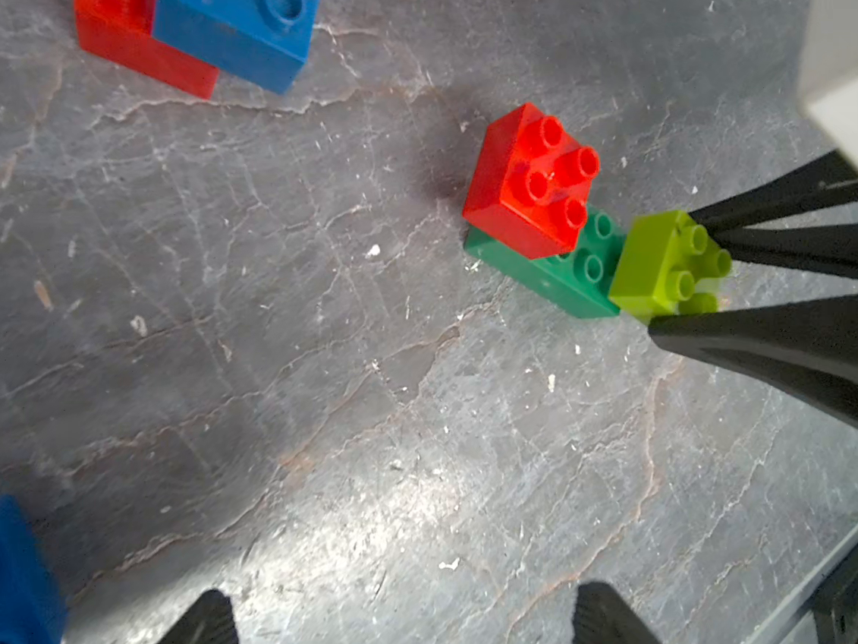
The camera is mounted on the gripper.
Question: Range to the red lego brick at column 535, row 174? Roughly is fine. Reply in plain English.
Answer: The estimated depth of the red lego brick at column 535, row 174 from the camera is 15 centimetres.

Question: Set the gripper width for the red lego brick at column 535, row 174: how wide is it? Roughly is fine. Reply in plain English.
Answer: In reality, the red lego brick at column 535, row 174 is 3 centimetres wide.

